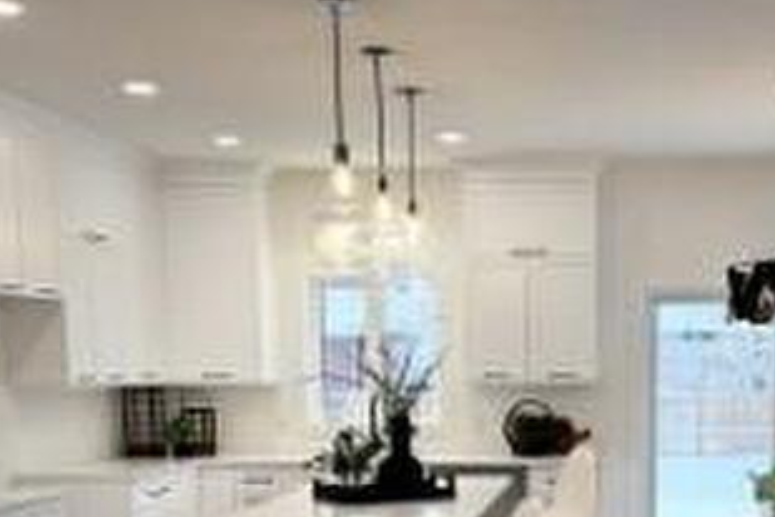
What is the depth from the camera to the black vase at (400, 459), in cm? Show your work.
Edges: (398, 410), (404, 498)
Actual size across the view ≈ 37.4 cm
Size in the image = sqrt((404 - 398)^2 + (498 - 410)^2) = 88 px
Focal length ≈ 1170 px
Distance from the camera = focal length * actual size / size in the image = 1170 * 37.4 / 88 = 497.2 cm
